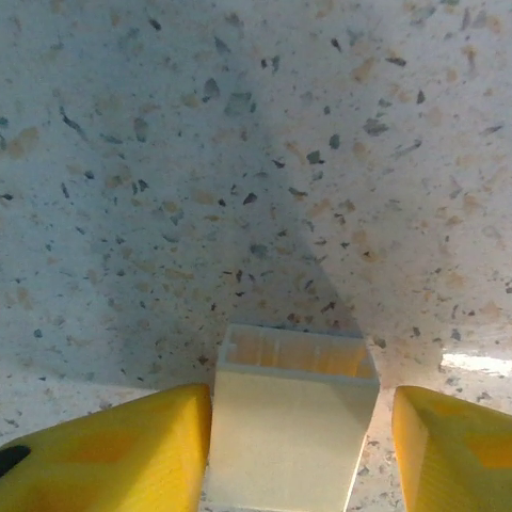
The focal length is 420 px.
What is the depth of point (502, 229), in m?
0.083
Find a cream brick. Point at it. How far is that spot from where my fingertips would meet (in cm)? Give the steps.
Where the fingertips would meet: at (301, 407), depth ≈ 9.3 cm
Cream brick: at (290, 437), depth ≈ 8.2 cm
Forward = object depth - fingertip depth = 8.2 - 9.3 = -1.1 cm
Right of the fingertips ≈ -0.2 cm
Down from the fingertips ≈ 0.2 cm
Total distance = √(forward² + right² + down²) = √((-1.1)² + (-0.2)² + 0.2²) = 1.1 cm
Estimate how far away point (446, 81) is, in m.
0.073
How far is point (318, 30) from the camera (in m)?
0.070
